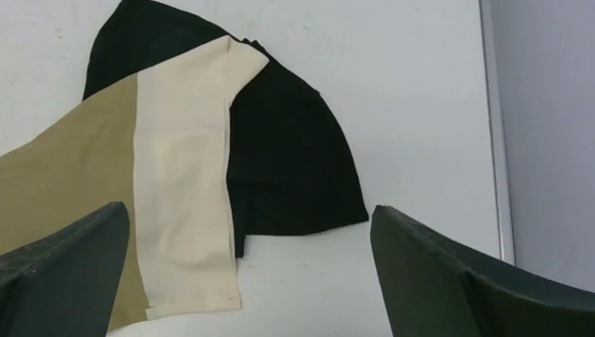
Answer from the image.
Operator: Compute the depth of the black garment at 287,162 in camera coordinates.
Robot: around 0.358 m
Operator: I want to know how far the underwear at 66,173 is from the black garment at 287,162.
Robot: around 0.175 m
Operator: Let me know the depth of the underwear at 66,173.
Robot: around 0.324 m
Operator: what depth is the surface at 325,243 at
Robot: around 0.376 m
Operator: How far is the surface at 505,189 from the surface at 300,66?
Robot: around 0.220 m
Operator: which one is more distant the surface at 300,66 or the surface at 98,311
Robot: the surface at 300,66
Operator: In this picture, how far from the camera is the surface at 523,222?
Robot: around 0.436 m
